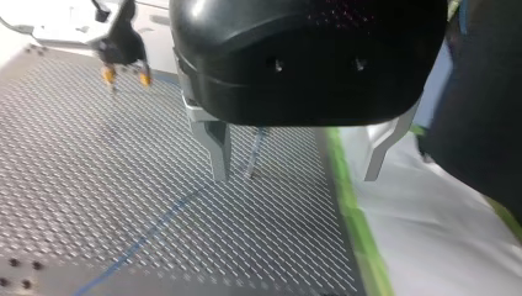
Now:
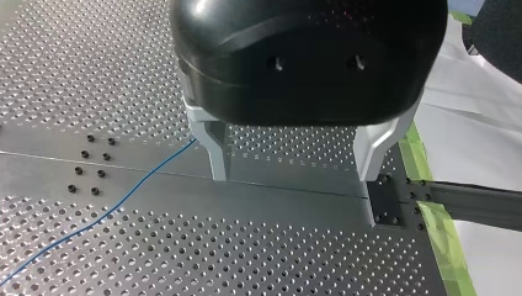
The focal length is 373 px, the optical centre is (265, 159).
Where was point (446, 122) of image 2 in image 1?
[405, 234]
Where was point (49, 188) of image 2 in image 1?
out of view
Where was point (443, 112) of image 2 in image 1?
[402, 224]
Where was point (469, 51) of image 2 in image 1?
[424, 158]
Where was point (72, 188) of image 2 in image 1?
out of view
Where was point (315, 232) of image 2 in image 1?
out of view
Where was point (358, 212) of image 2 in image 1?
out of view
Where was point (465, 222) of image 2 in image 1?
out of view
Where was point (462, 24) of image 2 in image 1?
[416, 136]
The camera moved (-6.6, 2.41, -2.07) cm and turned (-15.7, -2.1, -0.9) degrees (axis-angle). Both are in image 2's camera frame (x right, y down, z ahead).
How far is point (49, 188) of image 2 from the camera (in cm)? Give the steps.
In image 1: out of view, so can't triangulate
Estimated depth ~ 50.9 cm
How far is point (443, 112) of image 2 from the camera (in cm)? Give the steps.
In image 1: (402, 224)
Lens distortion: small
With the camera's turn undone = (402, 224) rotated by (15.7, 2.1, 0.9) degrees = (416, 123)
Shift in x = 416 - 443 = -27 px
Pixels from centre = 416 - 265 = 151 px
Depth = (focal length * move right - pixels from centre * move ahead) / shift = (373 * (-6.6) - 151 * (-2.07)) / (-27) = (-2461.8 - (-312.57)) / (-27) = -2149.23 / (-27) = 79.6 cm
